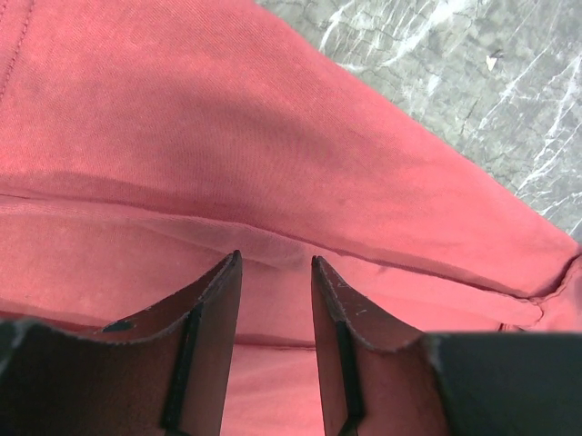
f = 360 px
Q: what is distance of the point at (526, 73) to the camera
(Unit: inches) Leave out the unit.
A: 8.9
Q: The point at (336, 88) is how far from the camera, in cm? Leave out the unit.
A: 16.8
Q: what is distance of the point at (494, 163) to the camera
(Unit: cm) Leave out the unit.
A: 24.2
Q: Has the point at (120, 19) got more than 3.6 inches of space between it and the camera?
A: yes
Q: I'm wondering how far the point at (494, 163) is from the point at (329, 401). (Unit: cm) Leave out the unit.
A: 22.1
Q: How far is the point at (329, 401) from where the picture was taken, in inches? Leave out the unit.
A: 3.3
